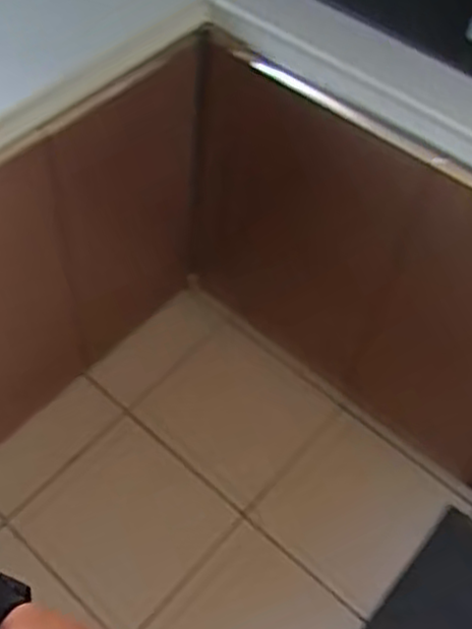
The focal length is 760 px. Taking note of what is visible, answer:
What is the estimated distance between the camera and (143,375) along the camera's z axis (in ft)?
4.905

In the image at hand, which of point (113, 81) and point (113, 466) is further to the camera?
point (113, 466)

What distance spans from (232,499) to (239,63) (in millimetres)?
757

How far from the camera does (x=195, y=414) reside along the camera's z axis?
4.837 ft

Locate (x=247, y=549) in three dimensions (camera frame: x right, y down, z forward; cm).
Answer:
(1.8, 41.4, 136.3)

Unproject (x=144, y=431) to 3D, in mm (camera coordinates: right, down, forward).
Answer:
(-175, 222, 1444)

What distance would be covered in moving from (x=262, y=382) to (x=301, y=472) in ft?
0.641

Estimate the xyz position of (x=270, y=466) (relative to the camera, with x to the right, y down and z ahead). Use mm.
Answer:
(60, 280, 1417)

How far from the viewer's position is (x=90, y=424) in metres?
1.438

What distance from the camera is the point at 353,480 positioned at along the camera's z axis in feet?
4.639

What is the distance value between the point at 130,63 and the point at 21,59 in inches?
6.07

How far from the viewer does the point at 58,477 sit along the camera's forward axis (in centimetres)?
139.6

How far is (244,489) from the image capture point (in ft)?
4.594

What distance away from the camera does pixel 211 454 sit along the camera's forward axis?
4.709 feet

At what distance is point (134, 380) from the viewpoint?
148.6 centimetres

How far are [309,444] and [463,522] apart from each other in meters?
0.304

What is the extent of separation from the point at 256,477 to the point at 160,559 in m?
0.226

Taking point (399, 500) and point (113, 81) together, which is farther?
point (399, 500)

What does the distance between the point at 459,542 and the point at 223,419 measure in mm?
476

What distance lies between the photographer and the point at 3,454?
1387 millimetres
